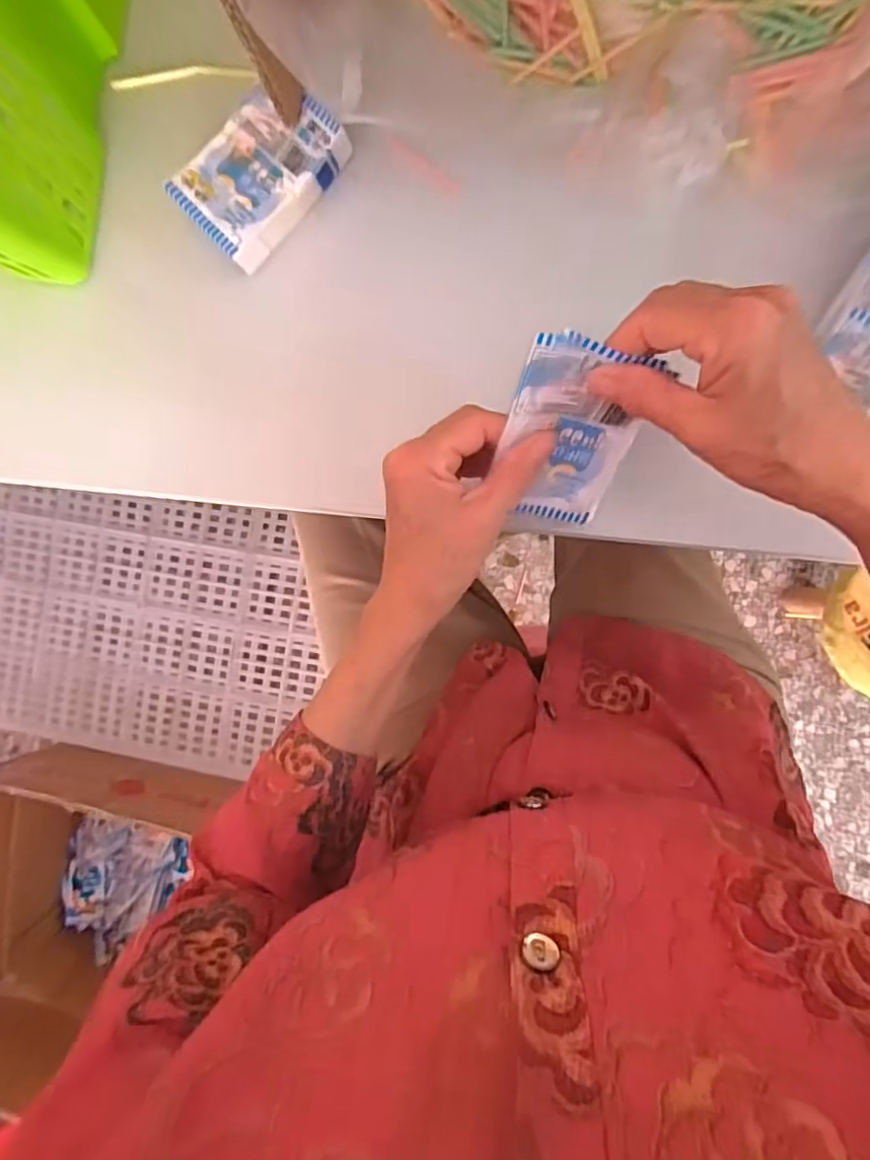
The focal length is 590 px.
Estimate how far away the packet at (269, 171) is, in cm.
38.2
